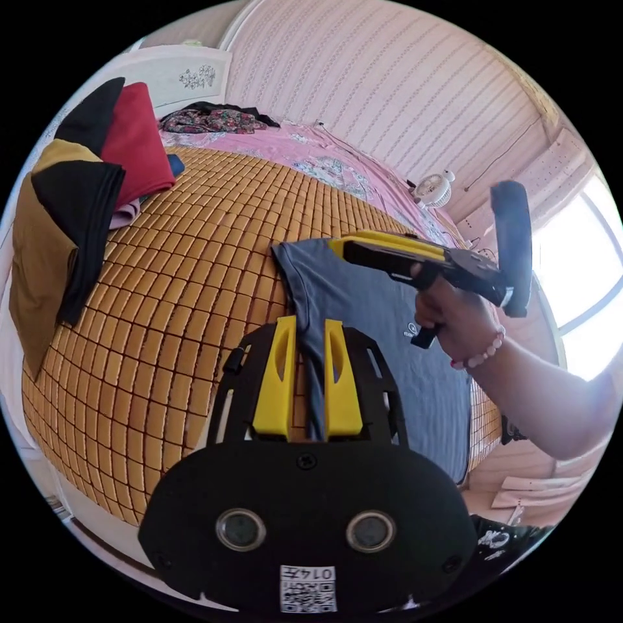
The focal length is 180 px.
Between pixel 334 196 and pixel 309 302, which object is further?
pixel 334 196

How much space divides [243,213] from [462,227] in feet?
6.495

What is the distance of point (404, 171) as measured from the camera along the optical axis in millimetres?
1101

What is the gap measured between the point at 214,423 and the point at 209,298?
0.176 meters

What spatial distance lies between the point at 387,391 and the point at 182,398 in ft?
0.614

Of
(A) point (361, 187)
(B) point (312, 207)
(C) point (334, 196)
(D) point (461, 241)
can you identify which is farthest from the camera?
(D) point (461, 241)

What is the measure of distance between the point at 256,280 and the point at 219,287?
5.1 centimetres

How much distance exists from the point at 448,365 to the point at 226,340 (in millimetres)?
433

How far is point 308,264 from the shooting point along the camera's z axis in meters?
0.278

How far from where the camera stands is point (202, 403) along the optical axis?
0.501 feet

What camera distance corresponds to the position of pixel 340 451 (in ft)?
0.157

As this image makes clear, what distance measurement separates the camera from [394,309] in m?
0.332

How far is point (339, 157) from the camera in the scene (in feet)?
2.197

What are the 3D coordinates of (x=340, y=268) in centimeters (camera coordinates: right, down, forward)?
(4.7, -8.5, 30.9)

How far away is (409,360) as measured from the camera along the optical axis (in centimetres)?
29.1

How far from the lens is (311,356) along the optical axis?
0.213 metres

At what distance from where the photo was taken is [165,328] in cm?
16.4

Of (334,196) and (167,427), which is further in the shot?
(334,196)

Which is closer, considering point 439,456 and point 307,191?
point 439,456

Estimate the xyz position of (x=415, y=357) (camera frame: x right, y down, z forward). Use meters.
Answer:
(0.189, 0.075, 0.301)

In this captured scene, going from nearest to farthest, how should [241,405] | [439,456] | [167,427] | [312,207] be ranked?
1. [241,405]
2. [167,427]
3. [439,456]
4. [312,207]

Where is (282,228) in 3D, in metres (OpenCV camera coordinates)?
(-0.053, -0.155, 0.294)

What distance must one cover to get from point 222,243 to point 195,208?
10.2 cm
